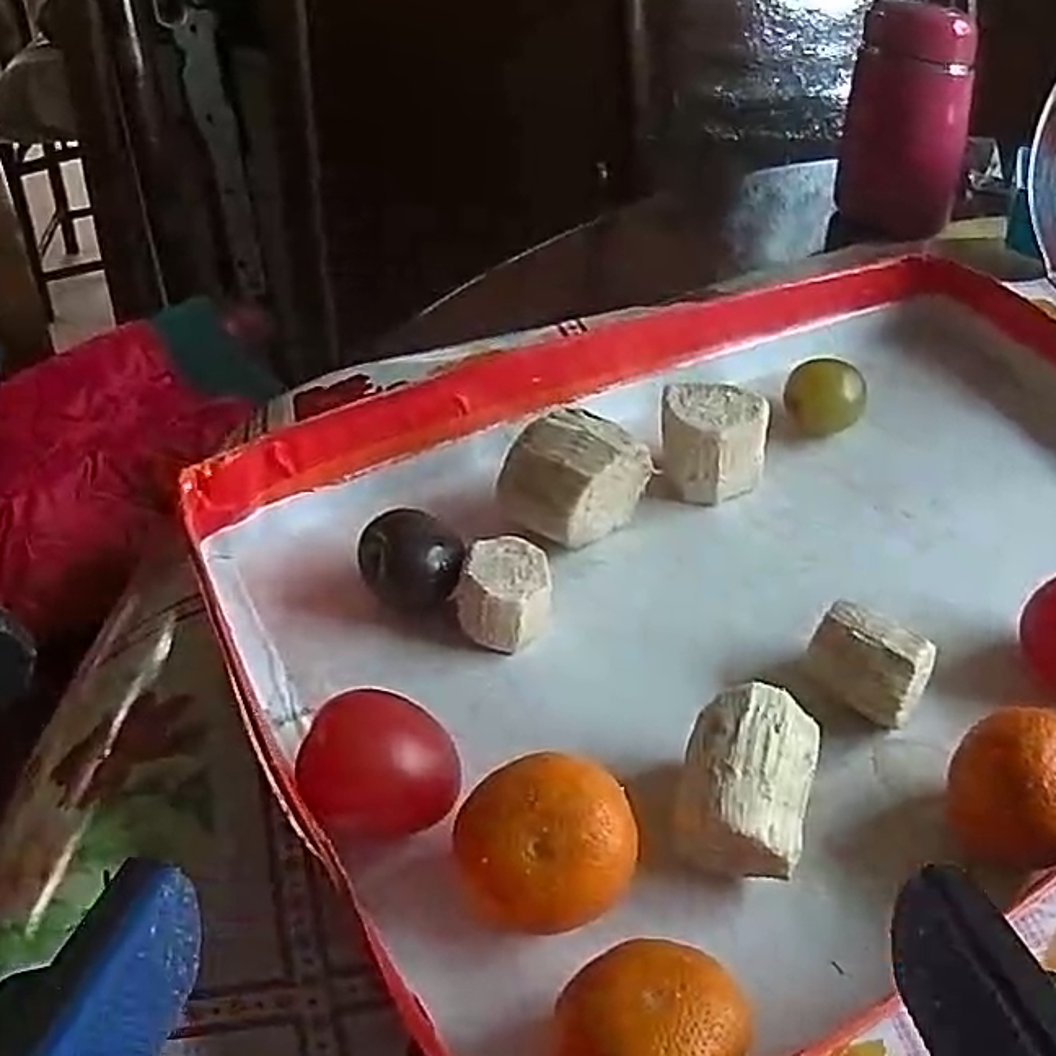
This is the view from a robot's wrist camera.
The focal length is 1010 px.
Which horizontal direction in the camera image points from the small orange near (1024, 773) toward the red tomato near (372, 766): right or left?
left
If the red tomato near (372, 766) were turned to face the small orange near (1024, 773), would it be facing to the left or right in the photo?
right
